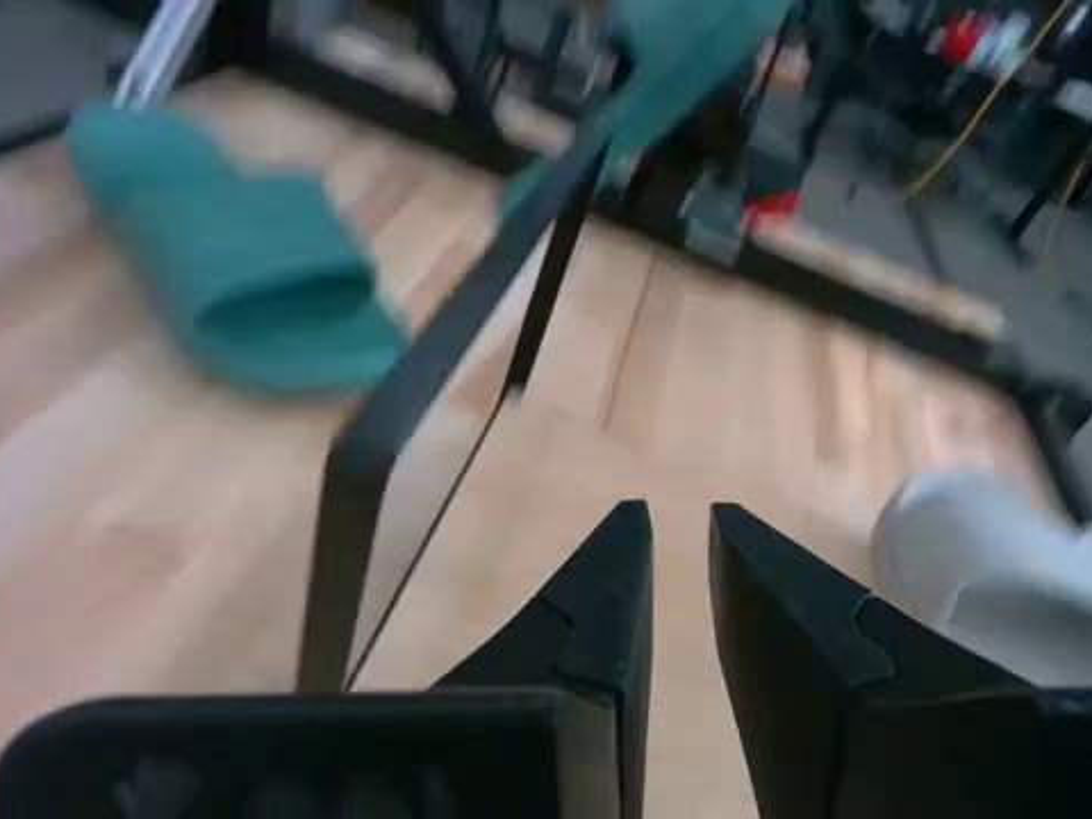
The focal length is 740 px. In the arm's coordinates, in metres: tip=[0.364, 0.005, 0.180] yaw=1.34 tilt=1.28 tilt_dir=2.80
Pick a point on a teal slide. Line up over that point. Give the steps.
Teal slide: at (253, 265)
Going straight down, the gripper lands: below the picture
Error right in the picture ≈ -0.148 m
Error up in the picture ≈ 0.240 m
Picture right, in the arm's axes = (cos(yaw), sin(yaw)) = (cos(1.34), sin(1.34)) = (0.229, 0.973)
Picture up, in the arm's axes = (-sin(yaw), cos(yaw)) = (-0.973, 0.229)
Move = error right * picture right + error up * picture up = -0.148 * (0.229, 0.973) + 0.240 * (-0.973, 0.229) = (-0.267, -0.089) m
New position = tip + move = (0.364, 0.005) + (-0.267, -0.089) = (0.097, -0.084) m
Distance to move = sqrt((-0.267)^2 + (-0.089)^2) = 0.281 m
Lined up to begin with (within 0.02 m)? 0.281 >= 0.02, so no
